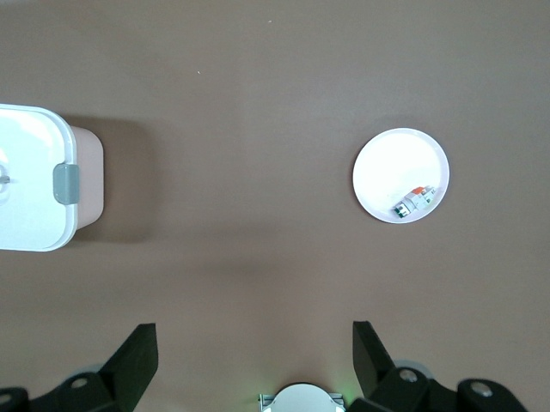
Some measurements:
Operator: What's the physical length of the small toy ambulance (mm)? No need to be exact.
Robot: about 87 mm
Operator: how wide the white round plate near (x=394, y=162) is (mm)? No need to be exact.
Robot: about 184 mm
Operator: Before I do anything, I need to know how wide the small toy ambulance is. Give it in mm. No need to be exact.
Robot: about 39 mm
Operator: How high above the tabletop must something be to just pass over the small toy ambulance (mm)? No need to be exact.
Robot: about 30 mm
